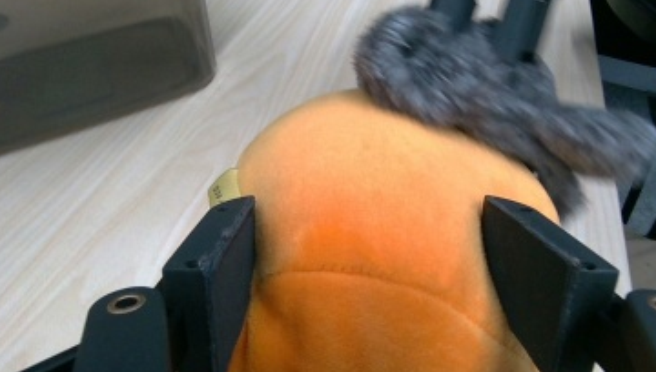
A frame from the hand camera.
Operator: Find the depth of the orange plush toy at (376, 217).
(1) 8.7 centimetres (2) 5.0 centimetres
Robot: 1
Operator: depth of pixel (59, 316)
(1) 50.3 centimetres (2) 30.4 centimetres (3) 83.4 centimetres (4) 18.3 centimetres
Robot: 4
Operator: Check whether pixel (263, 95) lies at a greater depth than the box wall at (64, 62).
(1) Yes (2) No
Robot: 1
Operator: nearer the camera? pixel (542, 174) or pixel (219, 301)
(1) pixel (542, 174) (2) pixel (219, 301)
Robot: 2
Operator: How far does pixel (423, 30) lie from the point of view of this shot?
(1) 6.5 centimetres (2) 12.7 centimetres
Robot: 2
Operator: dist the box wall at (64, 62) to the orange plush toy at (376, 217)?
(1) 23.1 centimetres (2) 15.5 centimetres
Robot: 1
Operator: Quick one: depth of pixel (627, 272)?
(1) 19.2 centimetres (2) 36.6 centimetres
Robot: 1
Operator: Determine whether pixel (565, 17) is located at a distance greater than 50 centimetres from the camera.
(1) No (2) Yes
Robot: 1
